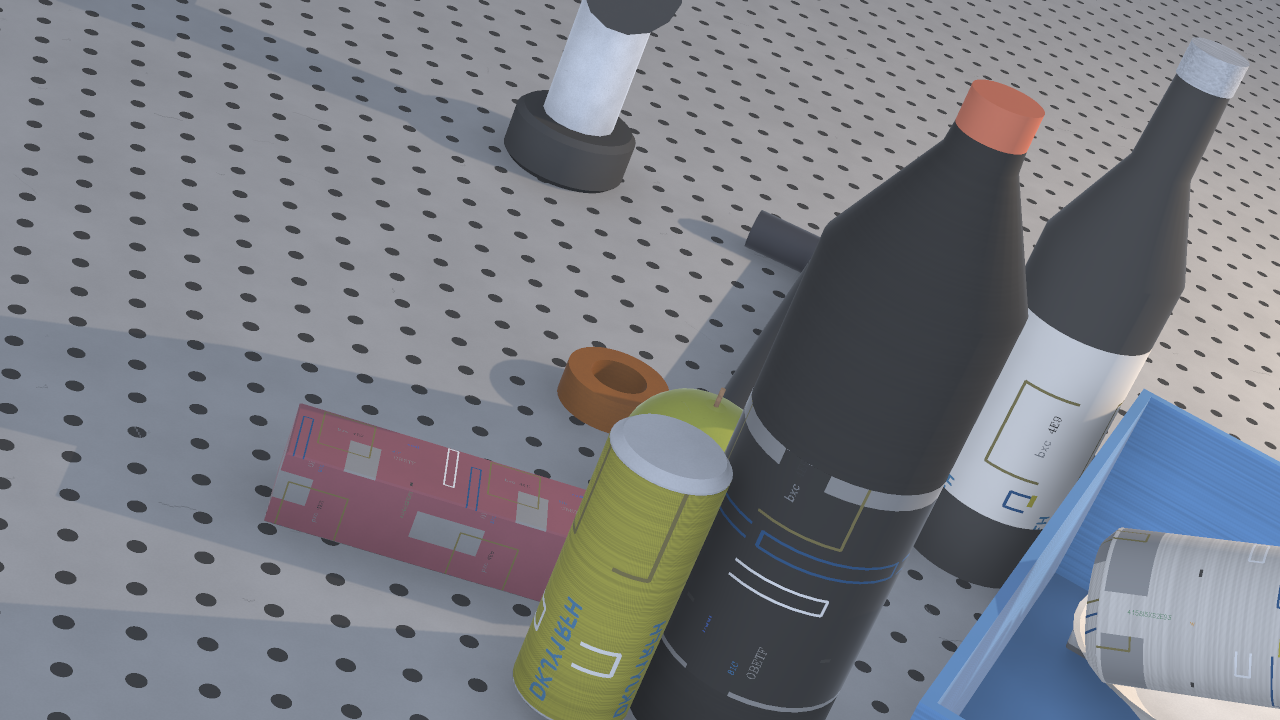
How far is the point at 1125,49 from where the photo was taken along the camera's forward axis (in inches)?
84.99

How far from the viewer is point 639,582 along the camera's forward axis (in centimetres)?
87.1

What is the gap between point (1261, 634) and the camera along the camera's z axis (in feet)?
2.864

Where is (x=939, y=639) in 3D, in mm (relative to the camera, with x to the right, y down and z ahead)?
(150, 140, 1078)

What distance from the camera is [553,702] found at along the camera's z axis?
90.2 centimetres

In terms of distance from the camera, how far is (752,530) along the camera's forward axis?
87.4 cm

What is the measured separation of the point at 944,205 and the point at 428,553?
0.979ft

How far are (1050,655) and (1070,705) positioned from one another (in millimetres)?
40

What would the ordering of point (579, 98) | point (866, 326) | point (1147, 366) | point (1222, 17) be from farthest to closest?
point (1222, 17) > point (1147, 366) > point (579, 98) > point (866, 326)

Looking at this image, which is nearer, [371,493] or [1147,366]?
[371,493]

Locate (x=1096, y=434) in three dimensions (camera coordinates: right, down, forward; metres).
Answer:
(0.234, 0.038, 1.103)

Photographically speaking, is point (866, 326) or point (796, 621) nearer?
point (866, 326)

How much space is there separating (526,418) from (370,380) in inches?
3.31

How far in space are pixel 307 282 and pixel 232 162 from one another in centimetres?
13.0

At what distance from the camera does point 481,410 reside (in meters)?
1.111

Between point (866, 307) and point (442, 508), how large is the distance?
237mm

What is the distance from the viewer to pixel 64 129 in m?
1.214

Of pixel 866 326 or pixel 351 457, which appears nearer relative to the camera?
pixel 866 326

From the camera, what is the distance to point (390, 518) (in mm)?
961

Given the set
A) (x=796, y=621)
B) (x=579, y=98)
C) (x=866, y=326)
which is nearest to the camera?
(x=866, y=326)

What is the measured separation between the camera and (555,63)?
5.152 feet

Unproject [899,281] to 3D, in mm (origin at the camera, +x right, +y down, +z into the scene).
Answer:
(98, -30, 817)

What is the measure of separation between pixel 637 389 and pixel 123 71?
1.281 ft
